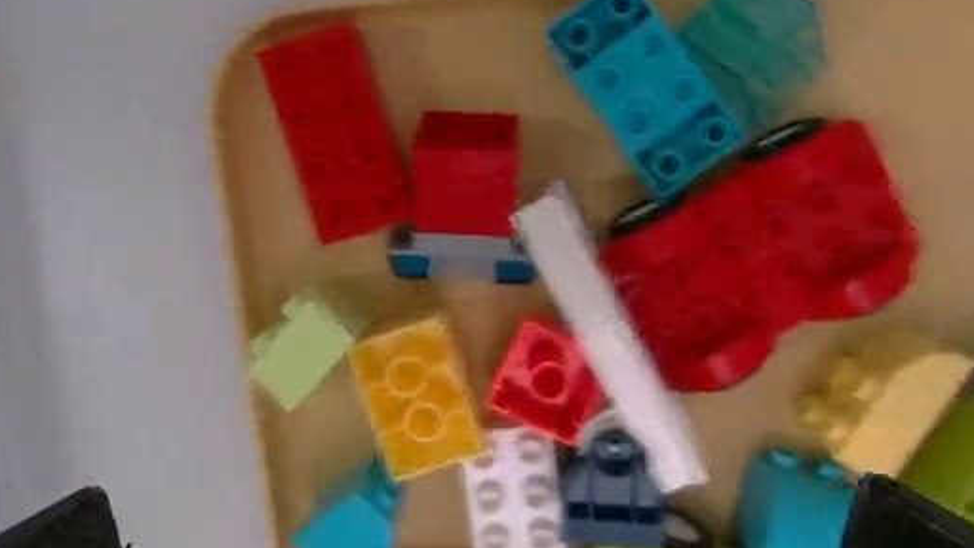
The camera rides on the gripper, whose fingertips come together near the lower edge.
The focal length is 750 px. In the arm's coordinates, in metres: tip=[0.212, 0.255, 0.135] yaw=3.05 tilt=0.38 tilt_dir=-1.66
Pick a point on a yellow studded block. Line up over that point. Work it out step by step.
Yellow studded block: at (419, 394)
Where the gripper would land: (481, 316)
Gap right in the image ~ -0.020 m
Gap up in the image ~ -0.022 m
Image right, in the arm's axes = (cos(yaw), sin(yaw)) = (cos(3.05), sin(3.05)) = (-0.996, 0.091)
Image up, in the arm's axes = (-sin(yaw), cos(yaw)) = (-0.091, -0.996)
Move = gap right * image right + gap up * image up = -0.020 * (-0.996, 0.091) + (-0.022) * (-0.091, -0.996) = (0.022, 0.020) m
Goal = tip + move = (0.212, 0.255) + (0.022, 0.020) = (0.234, 0.275) m
Distance to move = sqrt(0.022**2 + 0.020**2) = 0.030 m
Lined up before the move (within 0.02 m)? 0.030 >= 0.02, so no
